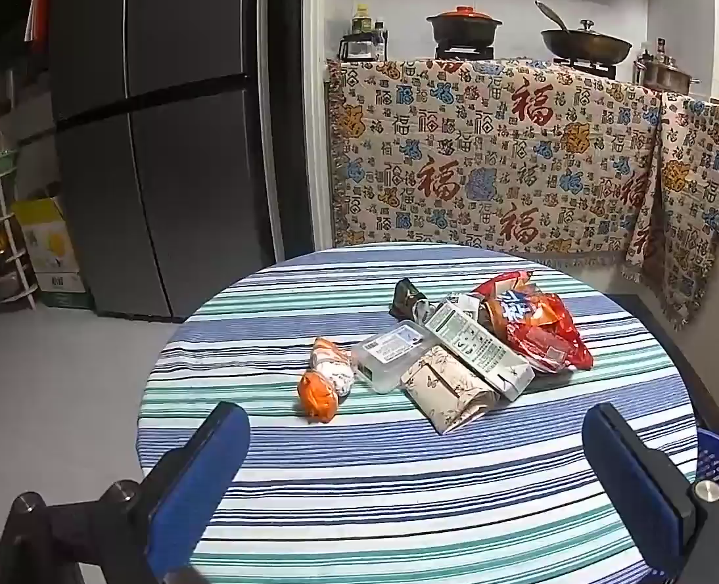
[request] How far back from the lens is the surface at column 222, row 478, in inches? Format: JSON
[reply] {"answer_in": 3.6}
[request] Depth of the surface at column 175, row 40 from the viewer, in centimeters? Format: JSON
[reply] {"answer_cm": 87.8}
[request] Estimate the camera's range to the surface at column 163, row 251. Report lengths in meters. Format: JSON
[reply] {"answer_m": 1.219}
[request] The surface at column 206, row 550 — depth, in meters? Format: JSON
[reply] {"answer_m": 0.259}
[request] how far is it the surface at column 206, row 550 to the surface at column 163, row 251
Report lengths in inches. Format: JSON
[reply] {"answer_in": 45.0}
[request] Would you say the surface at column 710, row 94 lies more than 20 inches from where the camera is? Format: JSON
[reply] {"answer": true}
